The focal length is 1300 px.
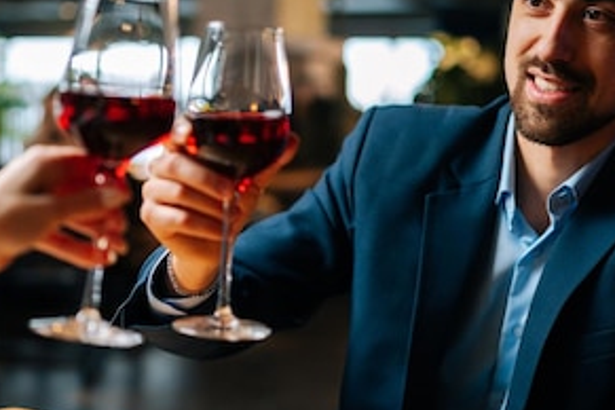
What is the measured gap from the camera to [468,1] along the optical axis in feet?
63.0

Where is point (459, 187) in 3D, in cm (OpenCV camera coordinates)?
(22, -3, 190)

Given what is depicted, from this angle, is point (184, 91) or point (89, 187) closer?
point (89, 187)

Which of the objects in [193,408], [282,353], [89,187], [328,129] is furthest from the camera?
[328,129]

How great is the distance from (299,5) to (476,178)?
33.1 feet

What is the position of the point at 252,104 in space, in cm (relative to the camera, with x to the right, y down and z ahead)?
(-5, -10, 127)

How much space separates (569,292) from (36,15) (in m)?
21.2

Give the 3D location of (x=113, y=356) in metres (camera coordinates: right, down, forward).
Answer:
(-1.11, 0.87, 7.36)

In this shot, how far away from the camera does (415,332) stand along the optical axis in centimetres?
182

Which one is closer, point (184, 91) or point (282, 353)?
point (184, 91)

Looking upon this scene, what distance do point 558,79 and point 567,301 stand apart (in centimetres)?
33

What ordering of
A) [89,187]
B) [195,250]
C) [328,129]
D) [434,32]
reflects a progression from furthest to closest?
1. [434,32]
2. [328,129]
3. [195,250]
4. [89,187]

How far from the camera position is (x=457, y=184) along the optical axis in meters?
1.90

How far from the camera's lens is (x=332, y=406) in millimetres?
6247

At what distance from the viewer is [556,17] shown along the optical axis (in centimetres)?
183

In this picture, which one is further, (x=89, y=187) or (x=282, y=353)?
(x=282, y=353)

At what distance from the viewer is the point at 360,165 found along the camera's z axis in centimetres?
198

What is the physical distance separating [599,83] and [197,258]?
0.65 metres

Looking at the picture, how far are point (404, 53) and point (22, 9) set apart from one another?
20.9 feet

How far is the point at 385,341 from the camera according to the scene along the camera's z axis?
6.05ft

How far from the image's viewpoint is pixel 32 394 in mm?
6160

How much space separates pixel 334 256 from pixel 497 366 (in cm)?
36

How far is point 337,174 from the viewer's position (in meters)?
2.05
